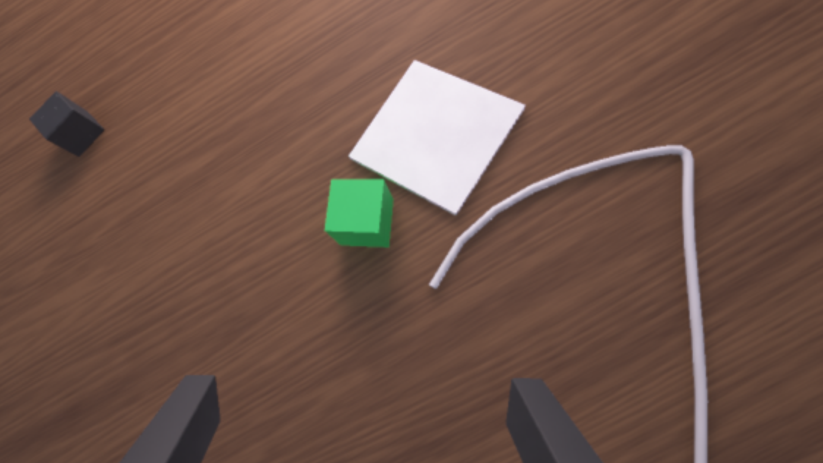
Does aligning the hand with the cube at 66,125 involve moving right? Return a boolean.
False

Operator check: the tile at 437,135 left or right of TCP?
Right.

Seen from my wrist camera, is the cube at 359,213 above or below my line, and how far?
Up: 4 millimetres.

